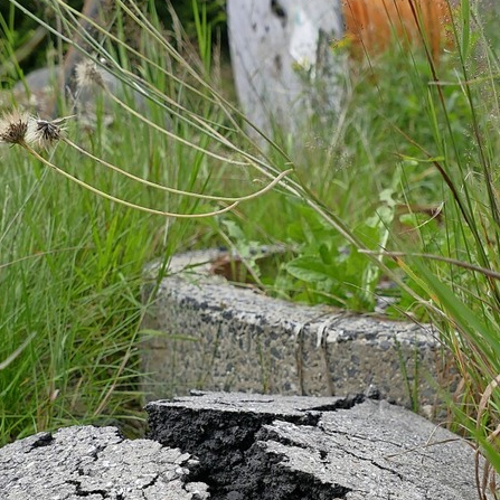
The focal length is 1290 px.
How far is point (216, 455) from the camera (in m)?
1.841
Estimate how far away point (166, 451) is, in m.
1.866
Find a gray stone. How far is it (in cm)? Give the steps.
Position in the image: (281, 345)
Opposite edges: (144, 320), (458, 376)
Span in pixels = sqrt((458 - 144)^2 + (376 - 320)^2) = 319 px
True span: about 58.8 cm
Distance = focal length * true span / span in pixels = 1290 * 58.8 / 319 = 237.8 cm
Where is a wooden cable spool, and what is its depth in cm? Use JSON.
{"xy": [313, 9], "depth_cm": 476.5}
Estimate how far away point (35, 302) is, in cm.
226.9
